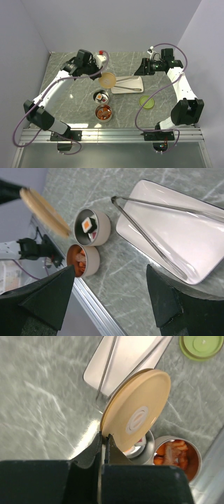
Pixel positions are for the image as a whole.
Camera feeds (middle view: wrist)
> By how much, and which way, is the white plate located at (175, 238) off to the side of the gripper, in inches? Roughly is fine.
My estimate is 6 inches to the right.
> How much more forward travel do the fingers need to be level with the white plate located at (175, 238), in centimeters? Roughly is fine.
14 centimeters ahead.
